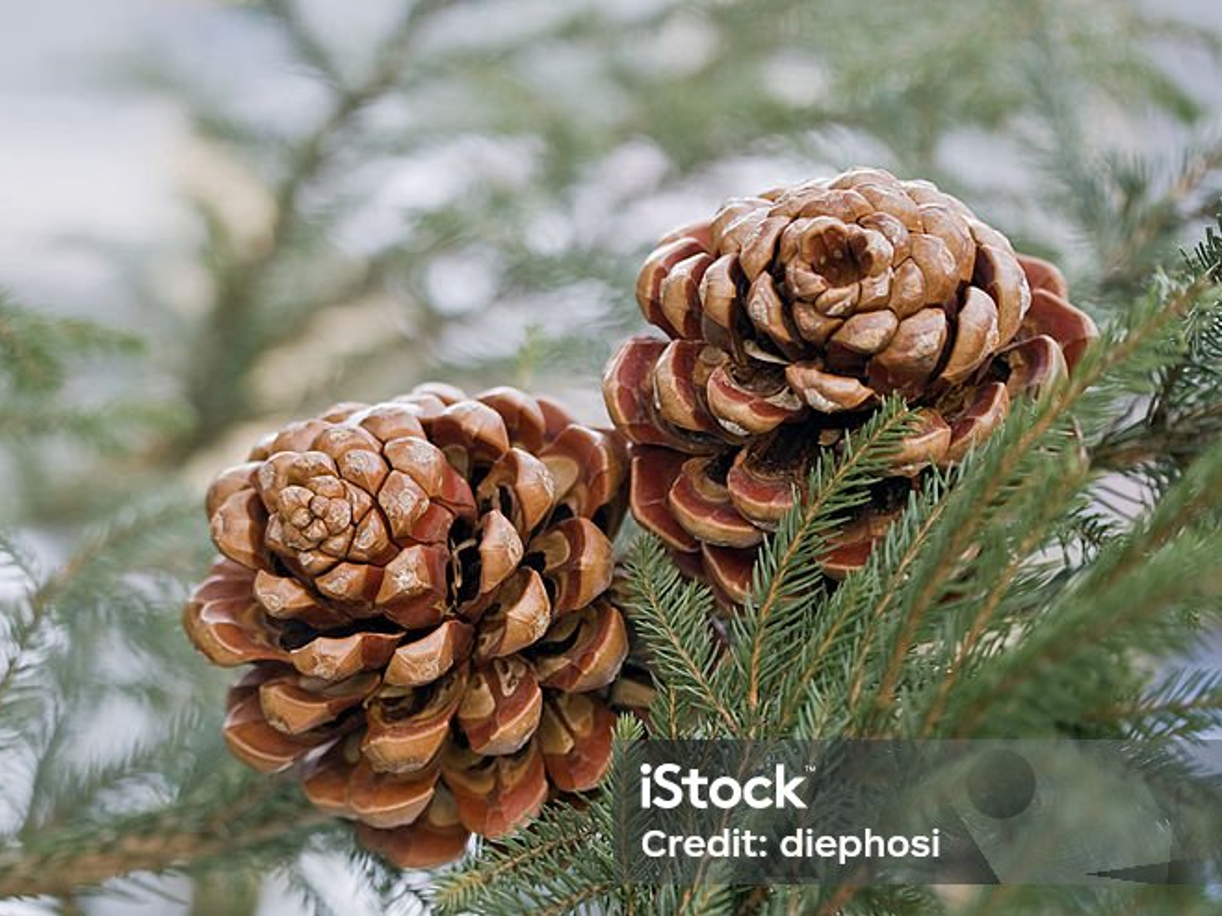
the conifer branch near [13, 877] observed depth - 33 centimeters
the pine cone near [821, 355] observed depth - 25 centimeters
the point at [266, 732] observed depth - 27 centimeters
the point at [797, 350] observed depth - 25 centimeters
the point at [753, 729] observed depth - 25 centimeters
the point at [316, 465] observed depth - 26 centimeters
